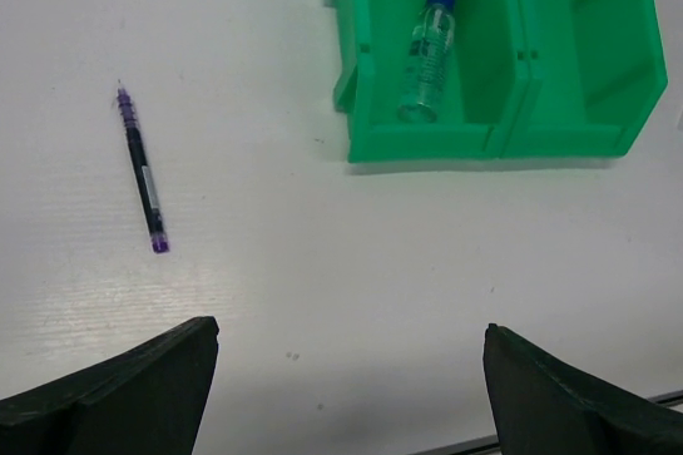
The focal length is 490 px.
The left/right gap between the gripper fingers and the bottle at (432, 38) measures 54 mm right.
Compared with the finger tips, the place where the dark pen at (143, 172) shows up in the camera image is higher.
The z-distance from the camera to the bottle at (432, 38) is 380 mm.
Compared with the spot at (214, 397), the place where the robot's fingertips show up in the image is higher.
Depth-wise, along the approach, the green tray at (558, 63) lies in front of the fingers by 343 mm.
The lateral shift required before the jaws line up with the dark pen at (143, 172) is 145 mm left.
